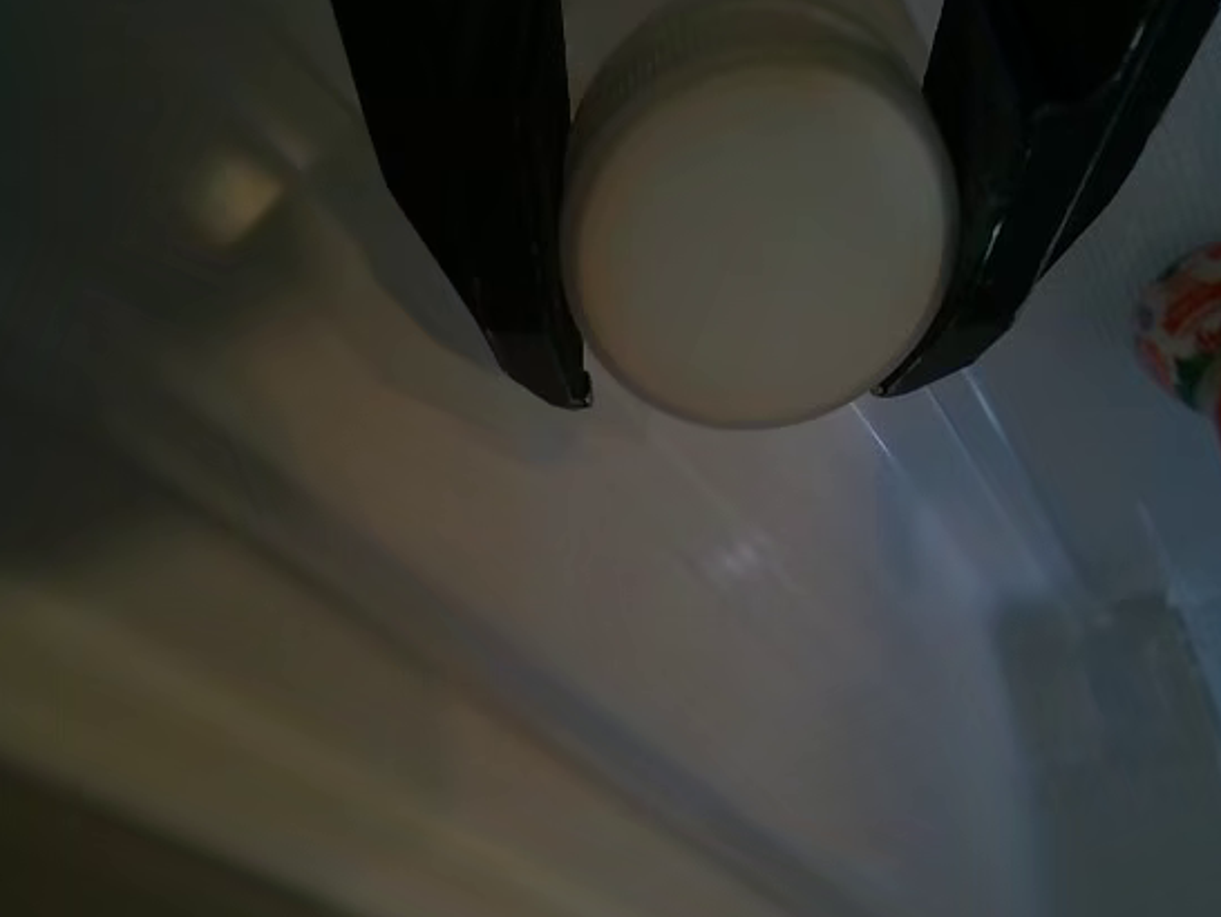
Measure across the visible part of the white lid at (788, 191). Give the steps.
True size ≈ 3.4 cm
Edge pixels: (561, 242), (946, 157)
Size in pixels = √((946 − 561)² + (242 − 157)²) = 394 px
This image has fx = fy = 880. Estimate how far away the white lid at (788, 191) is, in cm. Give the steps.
Depth = focal length × true size / size in pixels = 880 × 3.4 / 394 = 7.6 cm
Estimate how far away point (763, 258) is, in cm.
7.7
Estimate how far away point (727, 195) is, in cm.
7.4
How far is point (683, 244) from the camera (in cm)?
7.7
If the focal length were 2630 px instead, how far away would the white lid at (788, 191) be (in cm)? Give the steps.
Depth = focal length × true size / size in pixels = 2630 × 3.4 / 394 = 22.7 cm
